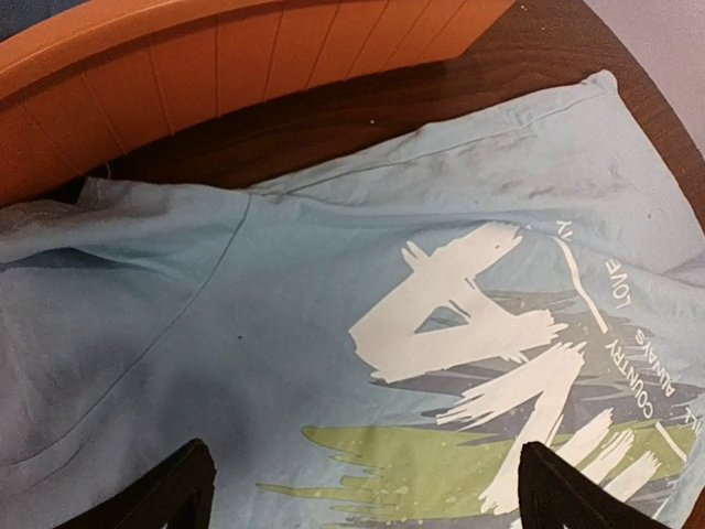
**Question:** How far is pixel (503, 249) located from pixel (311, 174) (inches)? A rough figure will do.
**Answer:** Approx. 4 inches

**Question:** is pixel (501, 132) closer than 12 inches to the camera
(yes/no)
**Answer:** Yes

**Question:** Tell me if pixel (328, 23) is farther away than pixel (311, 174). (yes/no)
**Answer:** No

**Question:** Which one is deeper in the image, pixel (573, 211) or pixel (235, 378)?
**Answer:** Pixel (573, 211)

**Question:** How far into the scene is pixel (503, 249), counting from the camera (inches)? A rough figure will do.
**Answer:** Approx. 8 inches

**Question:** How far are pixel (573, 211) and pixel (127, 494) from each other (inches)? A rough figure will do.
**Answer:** Approx. 10 inches

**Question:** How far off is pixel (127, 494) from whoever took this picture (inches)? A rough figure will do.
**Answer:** Approx. 2 inches

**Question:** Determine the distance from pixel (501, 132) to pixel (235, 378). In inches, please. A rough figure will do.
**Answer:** Approx. 8 inches

